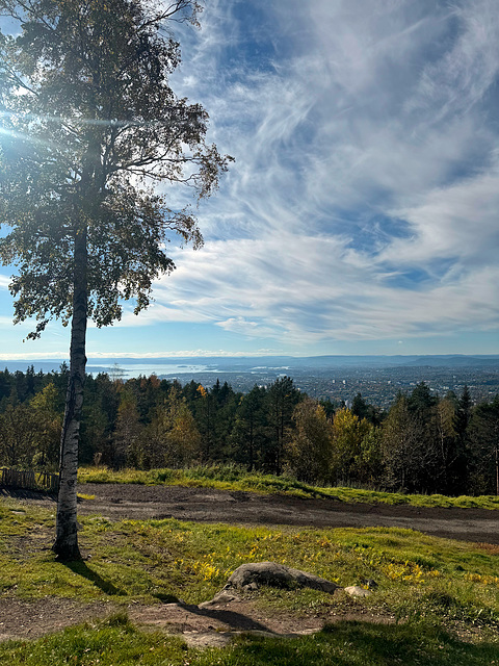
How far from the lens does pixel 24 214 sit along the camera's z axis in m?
9.96

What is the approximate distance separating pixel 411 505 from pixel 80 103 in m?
27.0

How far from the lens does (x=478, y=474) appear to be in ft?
178

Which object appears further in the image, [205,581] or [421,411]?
[421,411]

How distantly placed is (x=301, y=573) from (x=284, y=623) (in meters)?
2.57

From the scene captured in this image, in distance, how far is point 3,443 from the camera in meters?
37.3

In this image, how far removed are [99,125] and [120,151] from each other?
3.23ft

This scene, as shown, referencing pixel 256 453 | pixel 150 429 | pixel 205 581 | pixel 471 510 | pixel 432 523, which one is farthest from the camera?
pixel 256 453

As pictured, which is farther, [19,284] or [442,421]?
[442,421]

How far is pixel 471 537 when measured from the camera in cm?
1772

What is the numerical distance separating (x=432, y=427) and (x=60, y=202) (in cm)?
6159

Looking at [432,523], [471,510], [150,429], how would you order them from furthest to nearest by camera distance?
[150,429] > [471,510] > [432,523]

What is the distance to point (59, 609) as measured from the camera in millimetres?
6949

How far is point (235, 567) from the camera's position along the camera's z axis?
1091 cm

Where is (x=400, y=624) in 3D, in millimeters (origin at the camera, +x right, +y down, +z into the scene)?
(2958, 5703, 6957)

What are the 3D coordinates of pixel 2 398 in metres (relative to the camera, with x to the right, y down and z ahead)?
(-52.53, 13.82, 75.69)

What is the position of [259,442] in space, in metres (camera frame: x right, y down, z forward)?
(1.56, 17.31, 56.16)

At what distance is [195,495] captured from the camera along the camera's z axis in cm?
2123

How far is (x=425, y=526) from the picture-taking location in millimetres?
19078

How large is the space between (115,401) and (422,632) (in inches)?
3032

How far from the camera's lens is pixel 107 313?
12.7m

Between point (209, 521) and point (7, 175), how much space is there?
1542 centimetres

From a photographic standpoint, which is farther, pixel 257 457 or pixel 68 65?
pixel 257 457
